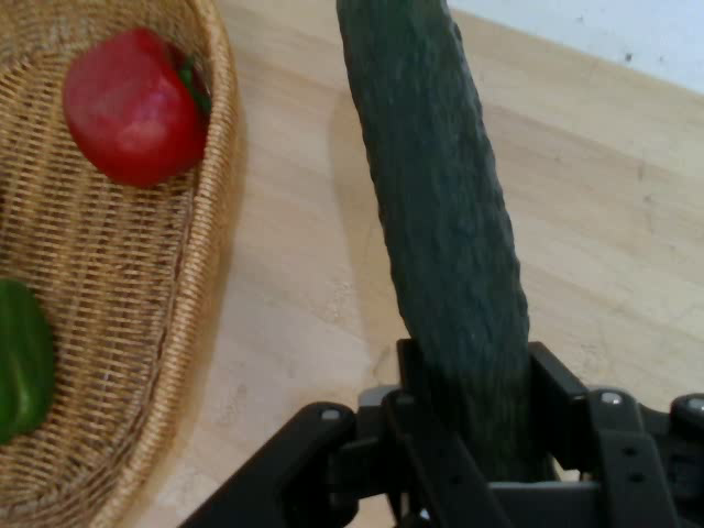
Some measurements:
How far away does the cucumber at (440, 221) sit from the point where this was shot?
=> ~16.2 cm.
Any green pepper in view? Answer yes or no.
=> Yes.
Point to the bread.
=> This photo doesn't show any bread.
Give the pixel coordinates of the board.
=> (616, 253)
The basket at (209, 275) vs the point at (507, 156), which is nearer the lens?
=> The basket at (209, 275).
